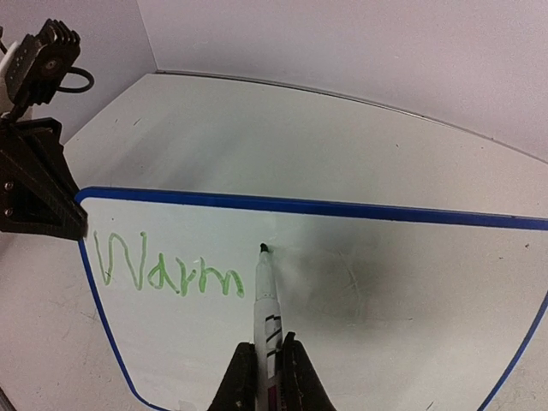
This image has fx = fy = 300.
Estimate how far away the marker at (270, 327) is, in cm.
10.3
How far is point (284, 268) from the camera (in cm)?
13.9
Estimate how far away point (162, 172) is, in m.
0.450
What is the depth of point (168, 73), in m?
0.731
